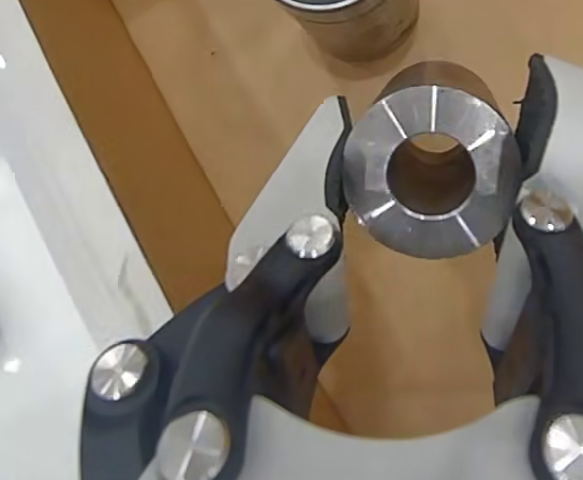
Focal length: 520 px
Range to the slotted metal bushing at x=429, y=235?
11.0cm
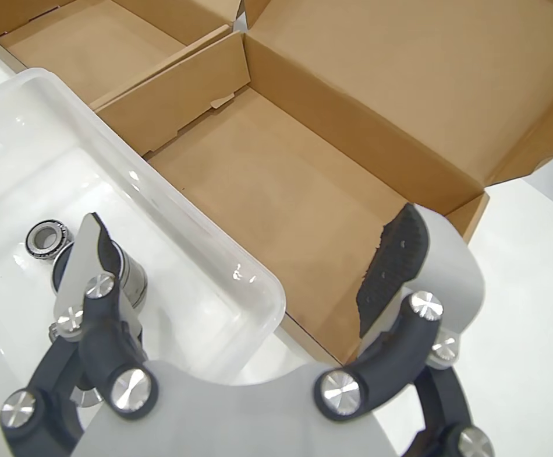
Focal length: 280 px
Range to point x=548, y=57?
23.4cm
